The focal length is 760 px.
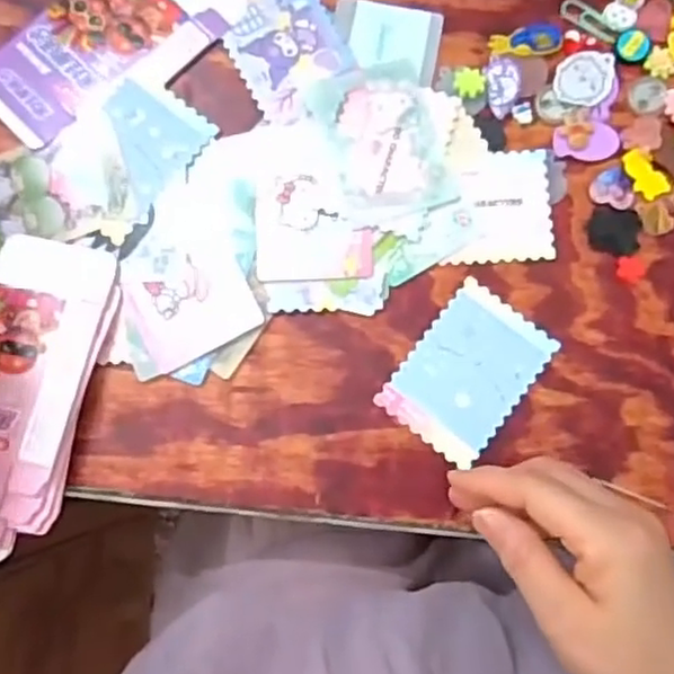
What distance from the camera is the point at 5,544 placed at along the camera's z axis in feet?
1.281

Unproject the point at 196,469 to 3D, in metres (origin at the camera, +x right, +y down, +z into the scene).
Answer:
(-0.075, 0.071, 0.411)

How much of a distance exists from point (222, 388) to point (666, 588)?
23.6cm

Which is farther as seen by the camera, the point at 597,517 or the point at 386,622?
the point at 386,622

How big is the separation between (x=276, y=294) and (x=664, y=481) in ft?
0.758

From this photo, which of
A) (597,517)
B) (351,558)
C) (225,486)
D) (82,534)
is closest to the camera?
(597,517)

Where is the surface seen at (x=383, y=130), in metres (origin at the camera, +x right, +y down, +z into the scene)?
(0.026, -0.116, 0.428)

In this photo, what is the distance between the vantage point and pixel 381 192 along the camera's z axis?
425 mm

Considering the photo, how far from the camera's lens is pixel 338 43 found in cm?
44.3

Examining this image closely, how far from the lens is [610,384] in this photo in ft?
1.356

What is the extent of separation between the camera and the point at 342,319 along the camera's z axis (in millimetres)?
422

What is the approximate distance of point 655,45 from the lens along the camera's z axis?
437 millimetres

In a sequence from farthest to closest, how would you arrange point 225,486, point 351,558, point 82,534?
point 82,534 > point 351,558 > point 225,486

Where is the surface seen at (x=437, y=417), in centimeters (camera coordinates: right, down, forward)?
(5.5, 4.4, 41.3)

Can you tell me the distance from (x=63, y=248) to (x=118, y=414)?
9.7 cm

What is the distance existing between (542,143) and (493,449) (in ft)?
0.571

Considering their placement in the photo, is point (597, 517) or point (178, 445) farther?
point (178, 445)

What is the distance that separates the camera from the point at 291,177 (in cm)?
42.8

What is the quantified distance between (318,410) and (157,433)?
0.088 m

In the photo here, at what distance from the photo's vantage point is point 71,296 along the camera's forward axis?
413 millimetres

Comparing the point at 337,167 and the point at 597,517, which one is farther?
the point at 337,167

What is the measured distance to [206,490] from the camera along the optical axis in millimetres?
410

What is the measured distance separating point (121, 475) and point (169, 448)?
30 mm
